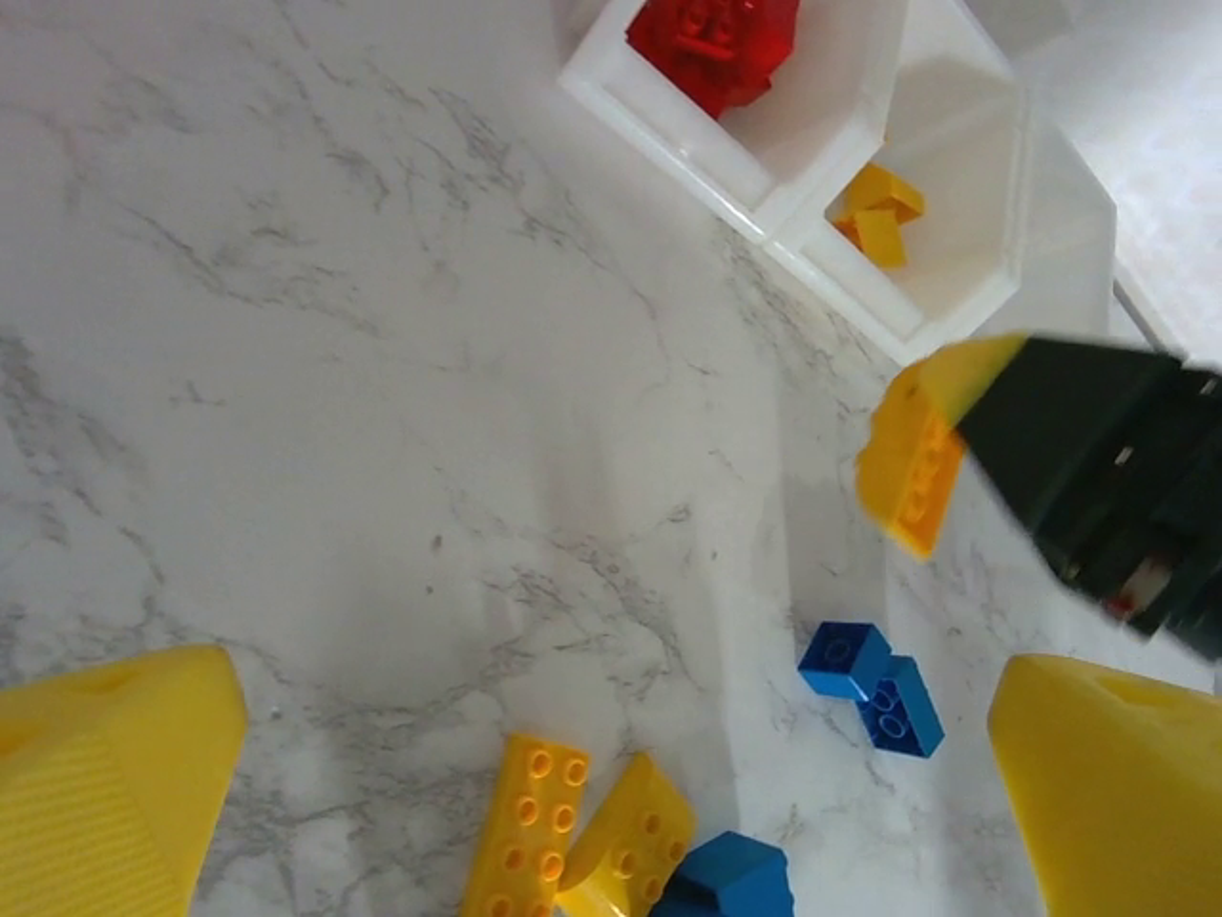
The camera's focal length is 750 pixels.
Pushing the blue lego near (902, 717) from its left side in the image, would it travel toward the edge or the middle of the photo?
the edge
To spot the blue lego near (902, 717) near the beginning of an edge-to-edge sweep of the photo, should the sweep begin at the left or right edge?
right
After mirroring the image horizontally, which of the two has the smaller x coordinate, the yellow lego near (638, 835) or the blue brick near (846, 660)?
the blue brick
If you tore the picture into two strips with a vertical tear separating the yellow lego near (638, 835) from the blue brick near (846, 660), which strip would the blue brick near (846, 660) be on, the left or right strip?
right
